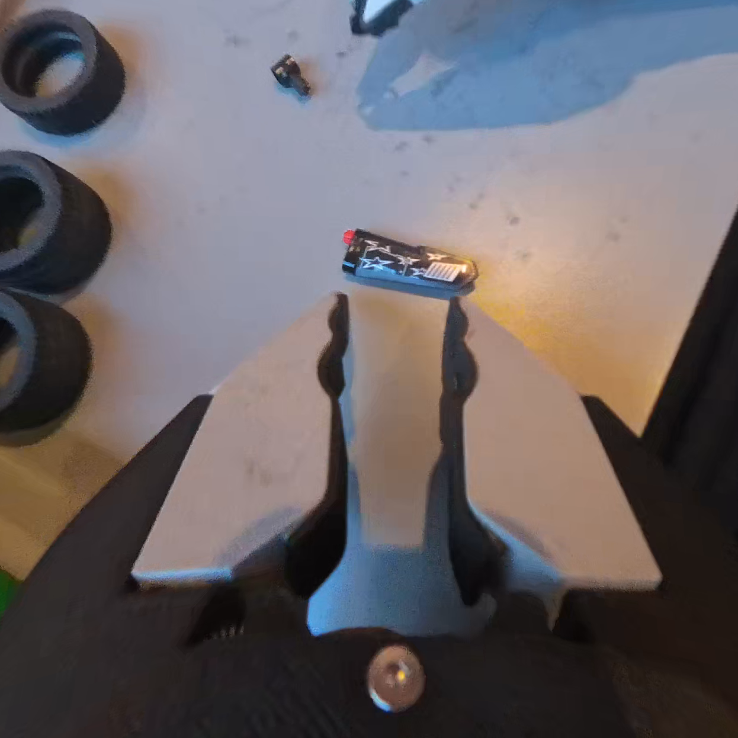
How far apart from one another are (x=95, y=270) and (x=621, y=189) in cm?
18.2

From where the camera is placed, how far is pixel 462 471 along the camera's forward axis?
0.08 metres

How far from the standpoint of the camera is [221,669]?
5.3cm

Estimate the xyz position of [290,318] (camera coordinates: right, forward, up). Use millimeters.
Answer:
(-25, 161, 17)

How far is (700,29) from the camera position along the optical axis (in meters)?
0.15

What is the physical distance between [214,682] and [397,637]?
0.76 inches

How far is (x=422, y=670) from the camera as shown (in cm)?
5.2

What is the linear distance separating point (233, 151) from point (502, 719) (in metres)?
0.18

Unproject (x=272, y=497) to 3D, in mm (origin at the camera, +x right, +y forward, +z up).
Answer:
(-14, 76, -19)

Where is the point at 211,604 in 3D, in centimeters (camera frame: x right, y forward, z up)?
(-1.9, 6.4, -2.9)

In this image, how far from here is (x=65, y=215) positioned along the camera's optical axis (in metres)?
0.15

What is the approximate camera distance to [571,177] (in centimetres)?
15.1

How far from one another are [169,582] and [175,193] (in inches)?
5.78

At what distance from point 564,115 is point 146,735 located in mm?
183

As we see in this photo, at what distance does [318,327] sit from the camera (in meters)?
0.12

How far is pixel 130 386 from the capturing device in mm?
167

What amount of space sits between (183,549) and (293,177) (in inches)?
5.29

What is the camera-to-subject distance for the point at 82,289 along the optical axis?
174 millimetres
